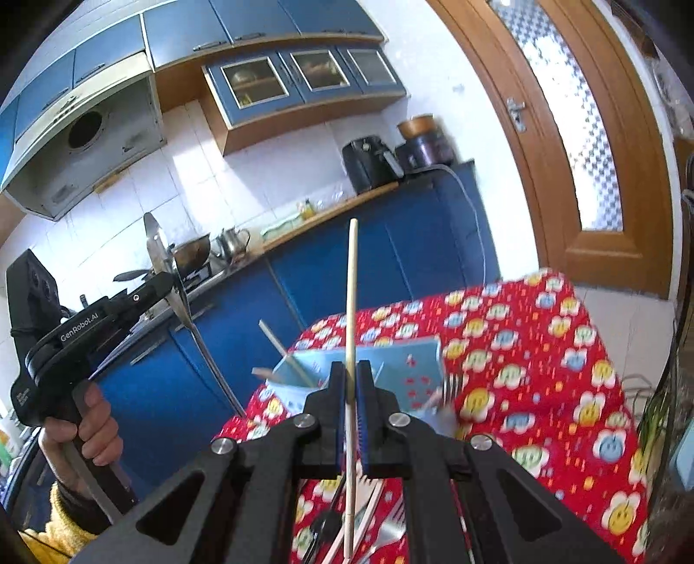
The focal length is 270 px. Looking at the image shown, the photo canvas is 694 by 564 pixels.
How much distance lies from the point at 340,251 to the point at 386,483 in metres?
0.789

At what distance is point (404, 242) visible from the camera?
106.7 centimetres

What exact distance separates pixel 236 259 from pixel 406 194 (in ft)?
2.617

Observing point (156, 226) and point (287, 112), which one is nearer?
point (156, 226)

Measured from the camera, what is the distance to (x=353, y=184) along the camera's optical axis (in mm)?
1310

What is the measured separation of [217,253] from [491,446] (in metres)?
1.280

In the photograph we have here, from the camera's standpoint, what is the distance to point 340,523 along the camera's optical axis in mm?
190

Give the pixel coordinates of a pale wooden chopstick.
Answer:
(352, 286)

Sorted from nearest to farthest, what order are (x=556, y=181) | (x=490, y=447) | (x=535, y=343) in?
(x=490, y=447), (x=535, y=343), (x=556, y=181)

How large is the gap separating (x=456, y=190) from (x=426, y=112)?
1.876 ft

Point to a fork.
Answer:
(449, 388)

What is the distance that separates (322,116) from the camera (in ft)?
3.886

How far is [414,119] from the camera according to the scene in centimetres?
115.6

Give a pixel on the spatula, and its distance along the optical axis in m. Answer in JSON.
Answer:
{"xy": [178, 304], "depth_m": 0.195}

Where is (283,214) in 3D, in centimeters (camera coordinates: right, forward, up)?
(-33.2, 129.1, 44.7)

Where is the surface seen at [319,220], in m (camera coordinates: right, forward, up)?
(-0.093, 0.835, 0.263)

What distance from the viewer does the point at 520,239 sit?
1273 mm

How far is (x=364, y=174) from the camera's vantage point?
3.852 ft

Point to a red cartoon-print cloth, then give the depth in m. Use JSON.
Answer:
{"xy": [542, 347], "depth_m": 0.270}

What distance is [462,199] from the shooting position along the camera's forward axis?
1238mm

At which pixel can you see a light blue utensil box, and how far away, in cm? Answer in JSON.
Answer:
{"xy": [391, 373], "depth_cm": 27.6}

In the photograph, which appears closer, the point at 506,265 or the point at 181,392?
the point at 181,392
